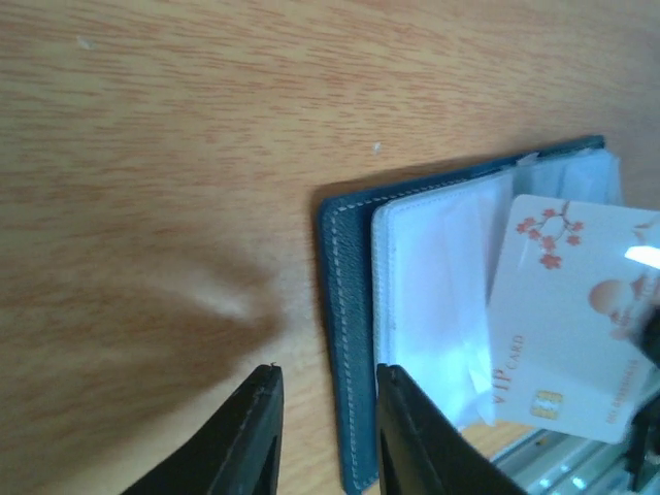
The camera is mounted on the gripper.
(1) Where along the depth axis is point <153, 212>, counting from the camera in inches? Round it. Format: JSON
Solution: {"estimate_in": 3}
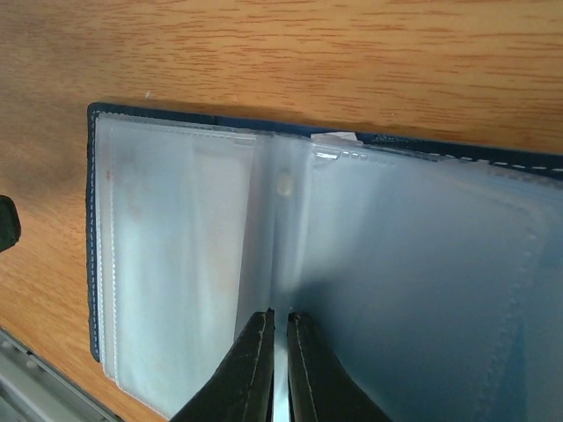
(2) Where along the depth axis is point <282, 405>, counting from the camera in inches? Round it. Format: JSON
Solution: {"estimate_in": 4}
